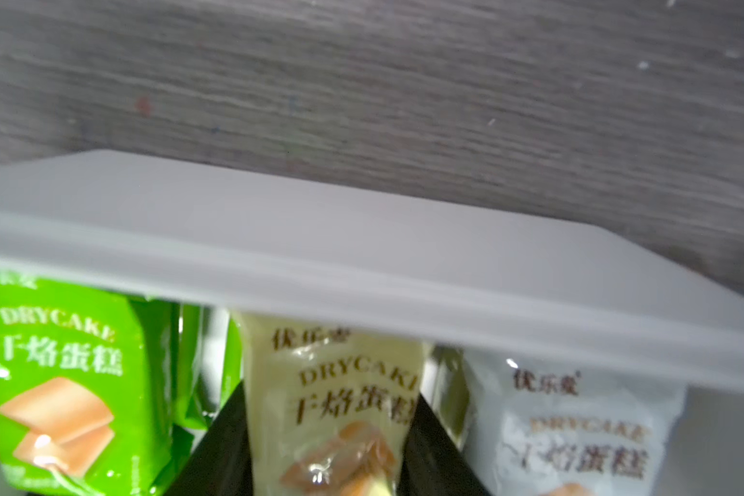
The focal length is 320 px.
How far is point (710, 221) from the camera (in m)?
0.094
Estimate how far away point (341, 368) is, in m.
0.061
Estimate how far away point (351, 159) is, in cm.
9.5
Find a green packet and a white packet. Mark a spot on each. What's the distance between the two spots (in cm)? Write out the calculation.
Green packet: at (60, 383), depth ≈ 7.8 cm
White packet: at (581, 433), depth ≈ 7.4 cm
Offset in the image plane ≈ 12.3 cm
Depth offset = 7.8 − 7.4 = 0.4 cm
Distance = √(offset in the image plane² + depth offset²) = √(12.3² + 0.4²) = 12.3 cm
